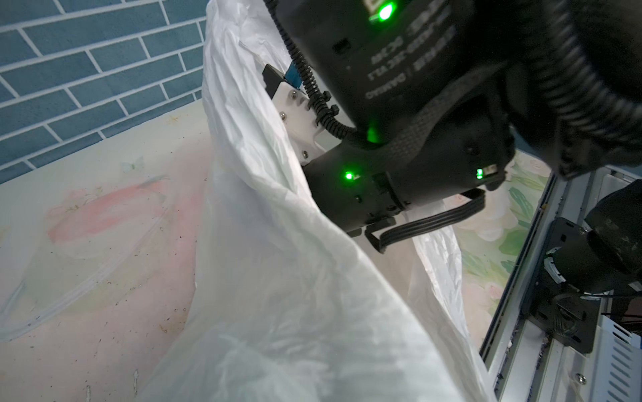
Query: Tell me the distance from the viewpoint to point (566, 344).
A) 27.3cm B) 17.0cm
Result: A
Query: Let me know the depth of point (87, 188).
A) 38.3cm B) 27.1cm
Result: A
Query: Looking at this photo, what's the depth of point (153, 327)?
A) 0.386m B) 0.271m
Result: B
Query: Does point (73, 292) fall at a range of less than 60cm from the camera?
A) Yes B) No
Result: A
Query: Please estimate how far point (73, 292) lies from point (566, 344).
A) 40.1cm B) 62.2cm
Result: B
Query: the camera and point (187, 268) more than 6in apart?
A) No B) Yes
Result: B
